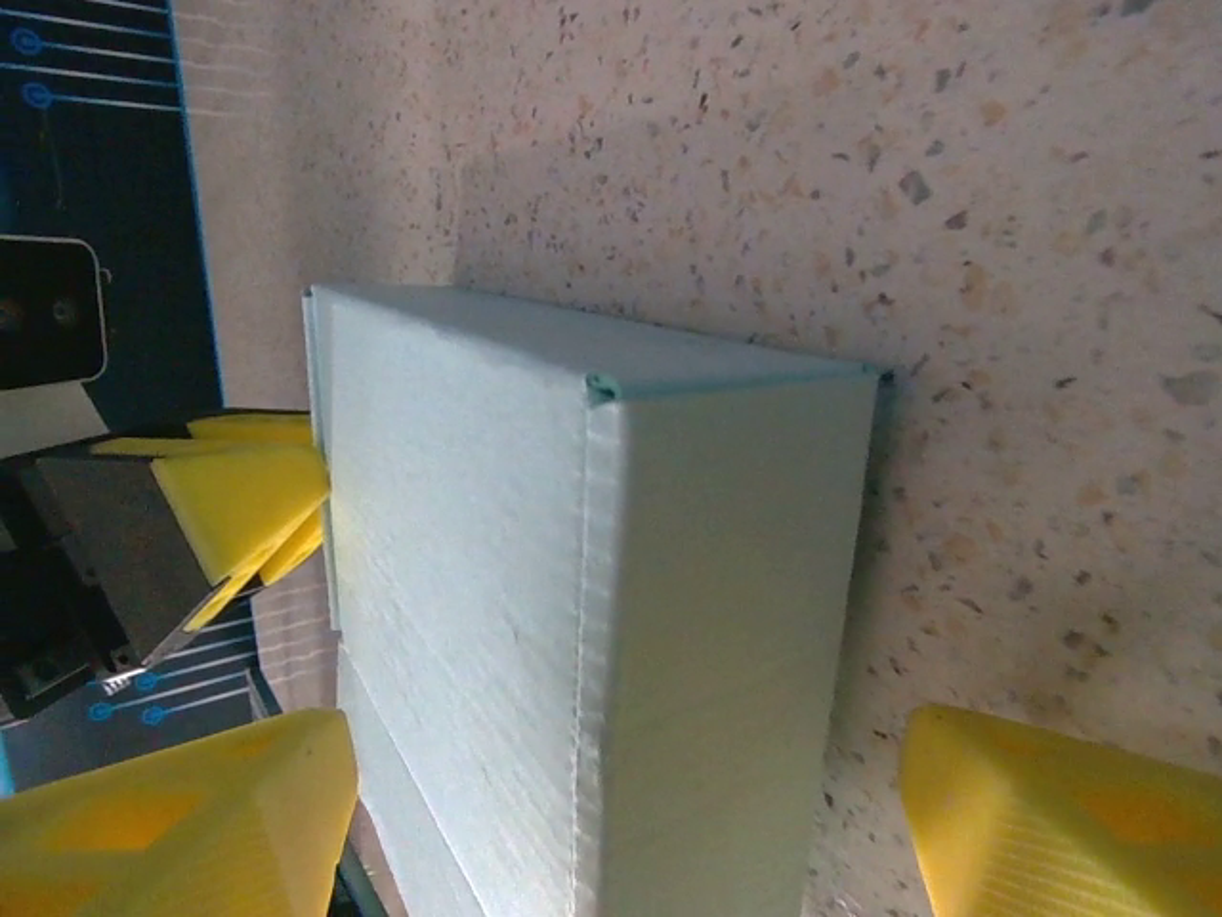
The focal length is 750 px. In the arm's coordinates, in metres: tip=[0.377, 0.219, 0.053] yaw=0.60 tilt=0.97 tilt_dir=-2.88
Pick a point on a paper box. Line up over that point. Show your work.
Paper box: at (592, 526)
Going straight down, the gripper lands at: (624, 743)
Error right in the image ≈ 0.000 m
Error up in the image ≈ 0.029 m
Image right, in the arm's axes = (cos(yaw), sin(yaw)) = (cos(0.60), sin(0.60)) = (0.825, 0.565)
Image up, in the arm's axes = (-sin(yaw), cos(yaw)) = (-0.565, 0.825)
Move = error right × image right + error up × image up = 0.000 × (0.825, 0.565) + 0.029 × (-0.565, 0.825) = (-0.016, 0.024) m
Target = tip + move = (0.377, 0.219) + (-0.016, 0.024) = (0.361, 0.243) m
Distance to move = √((-0.016)² + 0.024²) = 0.029 m
Already lined up (within 0.02 m)? 0.029 ≥ 0.02, so no
